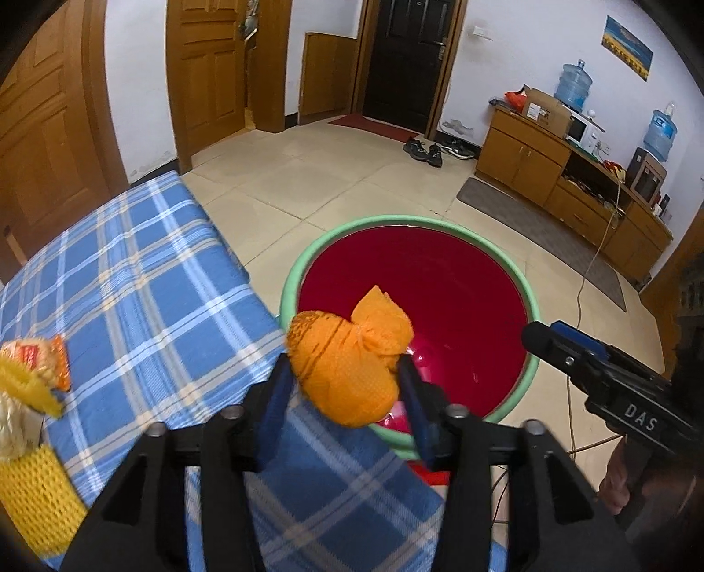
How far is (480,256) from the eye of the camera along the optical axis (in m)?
0.284

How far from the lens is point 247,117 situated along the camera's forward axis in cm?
196.8

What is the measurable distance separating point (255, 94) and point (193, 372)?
242.2 centimetres

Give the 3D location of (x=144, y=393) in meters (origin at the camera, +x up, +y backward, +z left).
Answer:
(-0.066, -0.129, 0.132)

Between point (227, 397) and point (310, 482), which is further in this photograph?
point (227, 397)

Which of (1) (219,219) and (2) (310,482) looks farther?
(1) (219,219)

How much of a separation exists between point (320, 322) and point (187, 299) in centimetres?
12.5

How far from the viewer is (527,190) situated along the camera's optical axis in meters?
1.499

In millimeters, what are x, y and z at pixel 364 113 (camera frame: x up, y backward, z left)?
(1917, -2472, -173)

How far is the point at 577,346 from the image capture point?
0.109 metres

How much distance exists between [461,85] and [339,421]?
260.7cm

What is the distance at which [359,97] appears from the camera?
2324 mm

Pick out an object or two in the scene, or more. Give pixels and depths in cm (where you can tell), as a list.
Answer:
- red basin (534, 317)
- blue plaid tablecloth (145, 281): 18.1 cm
- orange packet (44, 357)

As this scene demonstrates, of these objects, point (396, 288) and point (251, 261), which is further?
point (251, 261)

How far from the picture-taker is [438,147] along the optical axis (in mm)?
1763

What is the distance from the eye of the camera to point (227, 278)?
0.193 metres

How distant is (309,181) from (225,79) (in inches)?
50.41

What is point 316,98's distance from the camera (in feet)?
6.521
